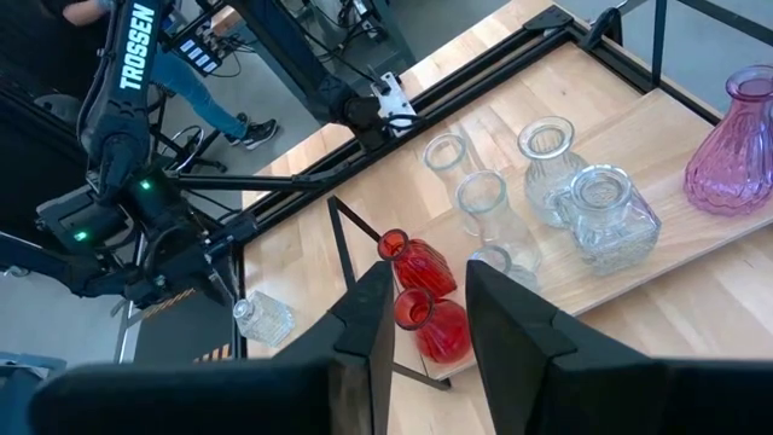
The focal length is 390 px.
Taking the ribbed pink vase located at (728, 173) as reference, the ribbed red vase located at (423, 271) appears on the left side in the photo.
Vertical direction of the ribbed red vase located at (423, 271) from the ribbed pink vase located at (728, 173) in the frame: down
